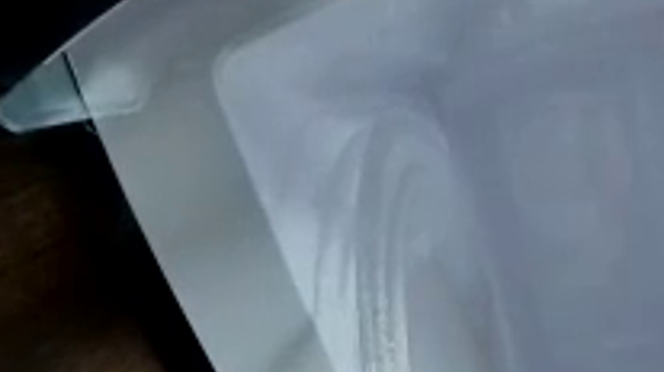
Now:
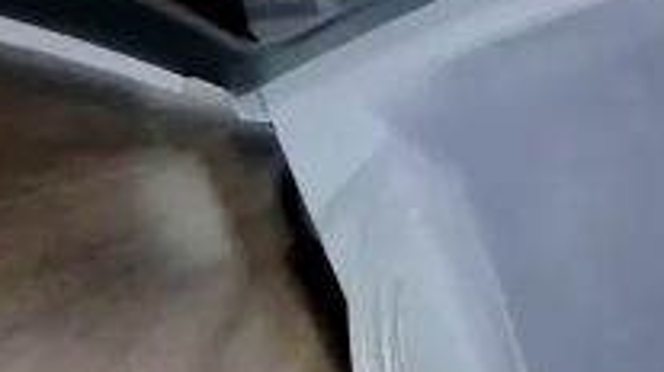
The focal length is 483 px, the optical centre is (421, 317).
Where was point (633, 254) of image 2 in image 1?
[655, 256]
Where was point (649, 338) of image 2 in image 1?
[662, 354]
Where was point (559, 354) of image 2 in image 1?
[554, 364]
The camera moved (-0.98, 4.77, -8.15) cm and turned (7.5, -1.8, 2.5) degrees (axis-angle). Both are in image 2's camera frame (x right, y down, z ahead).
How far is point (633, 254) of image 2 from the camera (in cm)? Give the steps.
Same point in image 1: (655, 256)
Lens distortion: too large to triangulate
Estimated depth ≈ 41.3 cm
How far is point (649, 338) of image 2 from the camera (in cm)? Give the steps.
Same point in image 1: (662, 354)
Lens distortion: too large to triangulate
Estimated depth ≈ 43.0 cm
